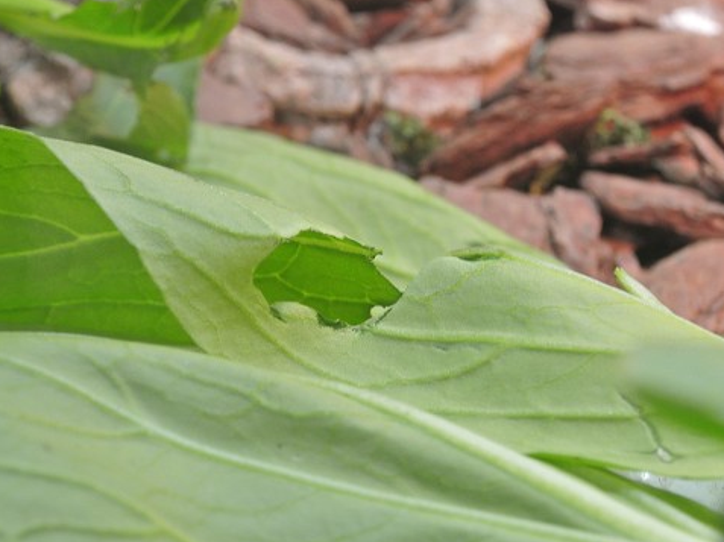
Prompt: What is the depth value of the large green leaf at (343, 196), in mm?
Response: 293 millimeters

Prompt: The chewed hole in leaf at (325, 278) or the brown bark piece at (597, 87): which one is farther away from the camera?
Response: the brown bark piece

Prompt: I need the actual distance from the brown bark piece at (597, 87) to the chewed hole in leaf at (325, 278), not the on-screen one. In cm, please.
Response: 15.1 centimeters

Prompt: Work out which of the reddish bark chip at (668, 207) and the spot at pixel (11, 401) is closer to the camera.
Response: the spot at pixel (11, 401)

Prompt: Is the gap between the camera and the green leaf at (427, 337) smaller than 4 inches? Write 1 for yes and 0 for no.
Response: 0

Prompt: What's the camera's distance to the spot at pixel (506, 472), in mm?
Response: 195 millimeters

